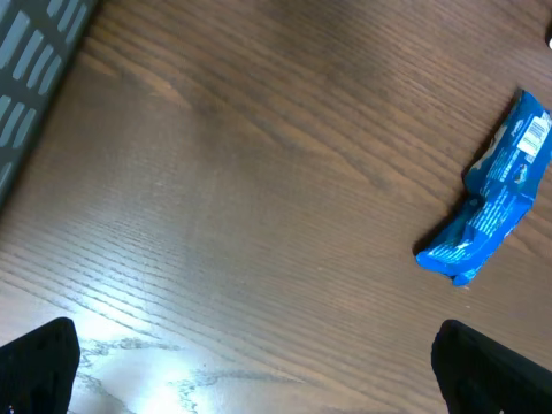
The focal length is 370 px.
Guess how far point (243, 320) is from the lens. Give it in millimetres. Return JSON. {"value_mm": 306}
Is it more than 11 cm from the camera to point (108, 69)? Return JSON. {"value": true}
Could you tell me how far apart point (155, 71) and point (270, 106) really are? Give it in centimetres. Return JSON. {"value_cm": 9.2}
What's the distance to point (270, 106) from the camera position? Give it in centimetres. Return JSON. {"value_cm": 30.0}
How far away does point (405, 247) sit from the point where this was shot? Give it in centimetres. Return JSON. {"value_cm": 33.8}
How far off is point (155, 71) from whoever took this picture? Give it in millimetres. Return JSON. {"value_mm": 277}
